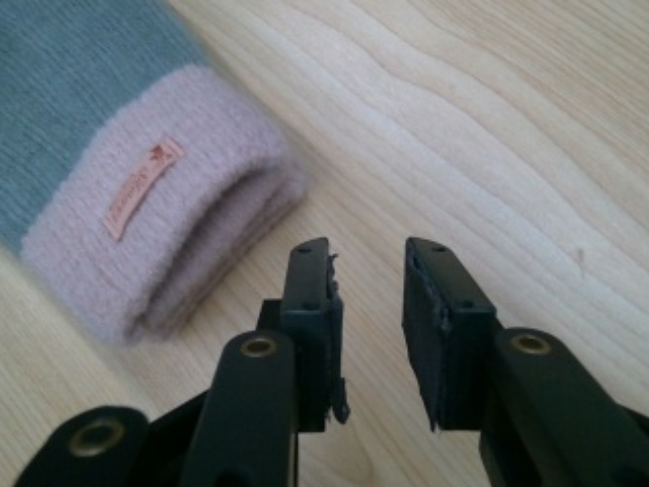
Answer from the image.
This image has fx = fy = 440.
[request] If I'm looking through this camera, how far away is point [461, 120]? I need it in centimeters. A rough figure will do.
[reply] Approximately 16cm.
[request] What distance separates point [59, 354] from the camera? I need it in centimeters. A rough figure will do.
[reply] The depth is 16cm.
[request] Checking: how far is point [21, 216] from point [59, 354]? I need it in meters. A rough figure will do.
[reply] It's about 0.05m.
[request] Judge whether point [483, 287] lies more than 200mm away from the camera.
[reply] No
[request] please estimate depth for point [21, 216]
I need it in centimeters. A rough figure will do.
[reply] Depth: 15cm.
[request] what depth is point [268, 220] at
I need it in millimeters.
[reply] 155mm from the camera.
